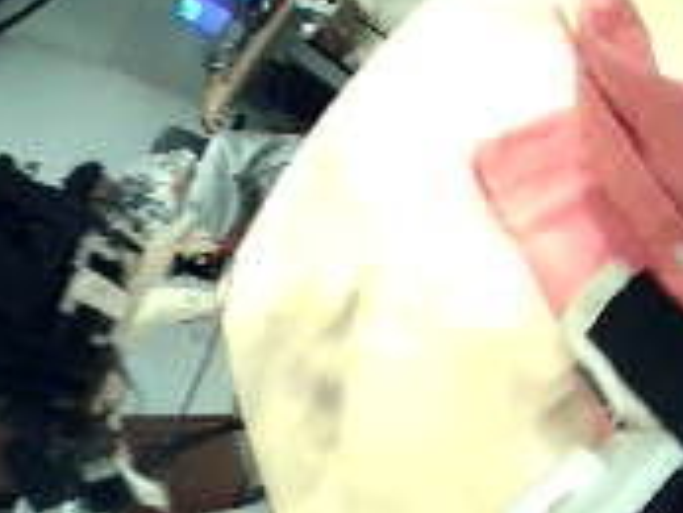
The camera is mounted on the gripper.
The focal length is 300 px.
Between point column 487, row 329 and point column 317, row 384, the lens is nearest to point column 487, row 329.
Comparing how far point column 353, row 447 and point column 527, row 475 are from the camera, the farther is point column 353, row 447.
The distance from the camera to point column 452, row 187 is 21.6 cm.
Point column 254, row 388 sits 37.8 cm from the camera.
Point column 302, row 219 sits 37.5 cm from the camera.
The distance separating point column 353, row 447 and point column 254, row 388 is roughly 19.6 cm.
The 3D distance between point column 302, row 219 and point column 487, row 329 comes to 26.7 cm.
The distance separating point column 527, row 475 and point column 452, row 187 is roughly 20.7 cm.
